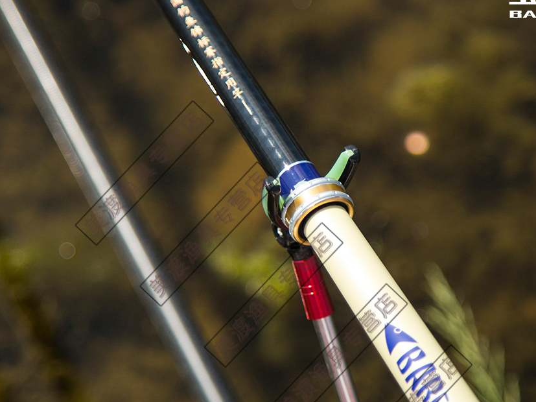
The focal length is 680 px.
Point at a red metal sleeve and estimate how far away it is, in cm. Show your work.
Pixel: (312, 289)
Opposite edges: (303, 259), (321, 318)
Size in the image = √((321 - 303)² + (318 - 259)²) = 62 px
Actual size ≈ 3.9 cm
Distance from the camera = focal length · actual size / size in the image = 680 · 3.9 / 62 = 42.8 cm
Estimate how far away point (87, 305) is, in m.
0.604
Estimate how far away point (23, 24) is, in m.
0.460
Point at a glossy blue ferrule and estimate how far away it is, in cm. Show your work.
Pixel: (296, 176)
Opposite edges: (280, 185), (313, 165)
Size in the image = √((313 - 280)² + (185 - 165)²) = 39 px
Actual size ≈ 2.2 cm
Distance from the camera = focal length · actual size / size in the image = 680 · 2.2 / 39 = 38.4 cm
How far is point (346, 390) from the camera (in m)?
0.443
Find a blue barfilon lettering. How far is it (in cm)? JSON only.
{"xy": [426, 386], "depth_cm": 34.4}
